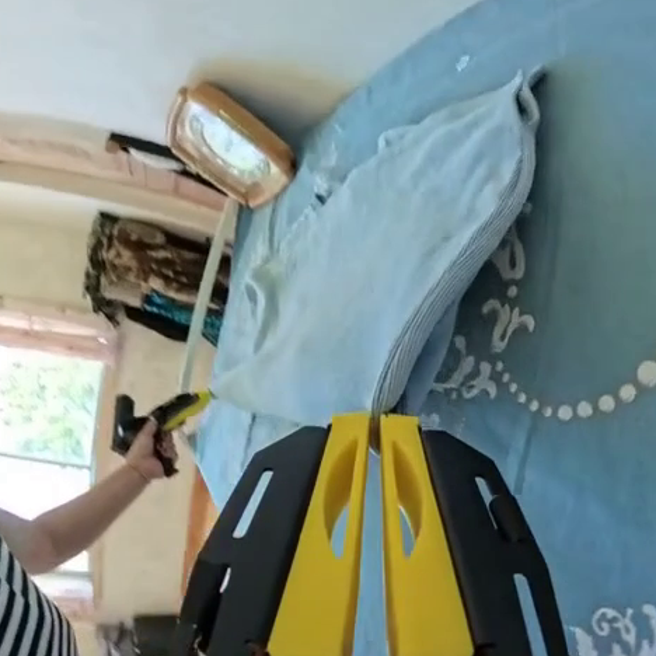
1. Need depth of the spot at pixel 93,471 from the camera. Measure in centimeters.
around 319 centimeters
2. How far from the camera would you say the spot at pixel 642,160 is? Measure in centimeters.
around 24 centimeters
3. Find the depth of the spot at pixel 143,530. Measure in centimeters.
around 332 centimeters
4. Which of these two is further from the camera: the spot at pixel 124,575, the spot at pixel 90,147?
the spot at pixel 124,575
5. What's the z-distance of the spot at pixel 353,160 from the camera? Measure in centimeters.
around 74 centimeters
